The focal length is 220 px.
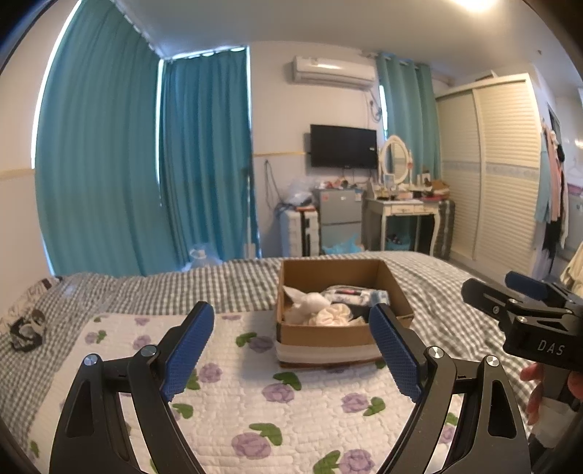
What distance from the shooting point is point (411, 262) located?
0.639 metres

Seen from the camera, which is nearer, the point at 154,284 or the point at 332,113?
the point at 154,284

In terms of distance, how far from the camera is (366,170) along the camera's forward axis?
2174mm

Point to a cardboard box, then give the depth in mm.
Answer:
(338, 334), 296 mm

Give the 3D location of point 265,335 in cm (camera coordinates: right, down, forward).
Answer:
(-4.5, 17.5, 41.0)

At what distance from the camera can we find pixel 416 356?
7.2cm

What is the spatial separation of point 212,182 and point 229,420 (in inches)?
83.55

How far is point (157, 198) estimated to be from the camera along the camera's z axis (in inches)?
70.89

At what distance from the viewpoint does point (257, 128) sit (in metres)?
1.967

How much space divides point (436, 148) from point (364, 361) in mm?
2817

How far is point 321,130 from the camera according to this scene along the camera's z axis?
1.949 m

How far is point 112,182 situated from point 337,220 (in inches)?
69.90

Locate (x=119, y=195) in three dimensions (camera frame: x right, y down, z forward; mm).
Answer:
(-1136, -330, 1168)

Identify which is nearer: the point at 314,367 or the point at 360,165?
the point at 314,367

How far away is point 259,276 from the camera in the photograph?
0.598 m

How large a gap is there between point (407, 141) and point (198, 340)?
8.785 feet

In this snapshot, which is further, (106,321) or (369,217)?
(369,217)

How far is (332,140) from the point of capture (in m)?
1.996
